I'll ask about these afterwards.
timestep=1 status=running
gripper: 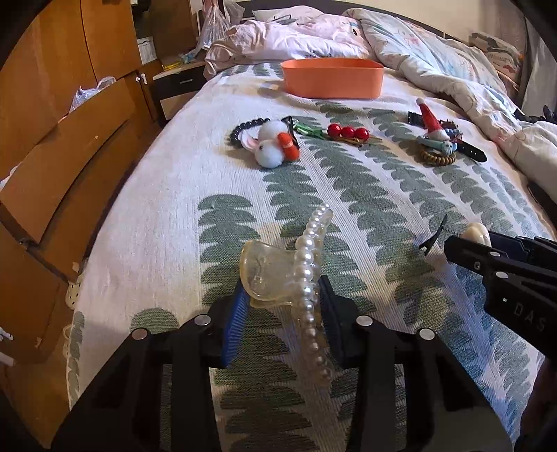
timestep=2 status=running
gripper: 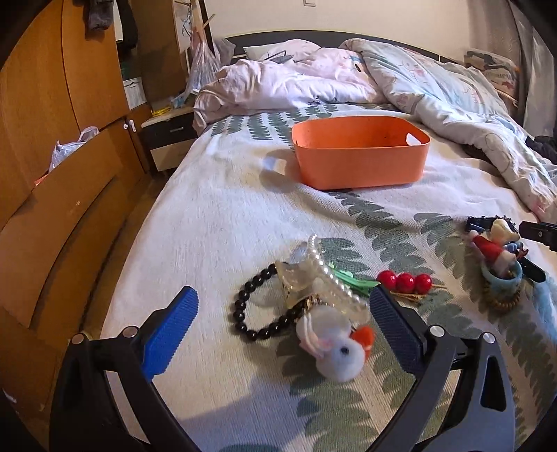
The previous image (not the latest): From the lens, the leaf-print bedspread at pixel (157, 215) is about 17 centimetres away.
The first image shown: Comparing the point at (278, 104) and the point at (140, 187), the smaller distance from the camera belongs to the point at (140, 187).
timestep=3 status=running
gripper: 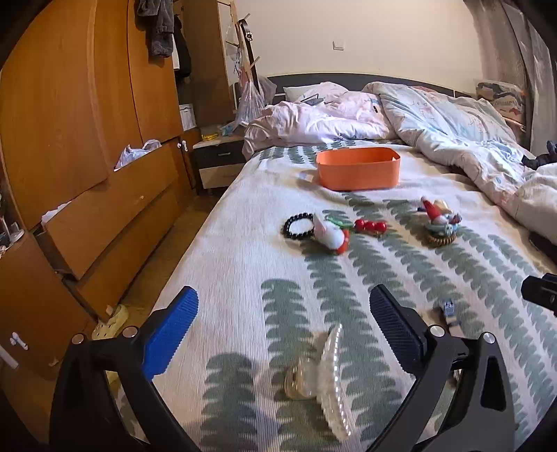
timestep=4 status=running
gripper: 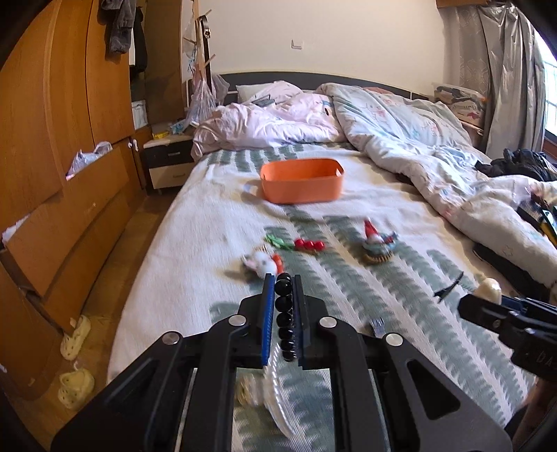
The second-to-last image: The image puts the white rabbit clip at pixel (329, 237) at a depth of 28 centimetres.
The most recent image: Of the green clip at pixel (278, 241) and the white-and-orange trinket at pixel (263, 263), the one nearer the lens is the white-and-orange trinket.
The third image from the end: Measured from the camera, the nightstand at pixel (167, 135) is 112 centimetres away.
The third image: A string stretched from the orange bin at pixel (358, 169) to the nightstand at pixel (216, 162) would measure 129 centimetres.
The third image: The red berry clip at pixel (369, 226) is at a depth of 33 centimetres.
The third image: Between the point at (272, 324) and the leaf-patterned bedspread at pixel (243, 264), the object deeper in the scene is the leaf-patterned bedspread at pixel (243, 264).
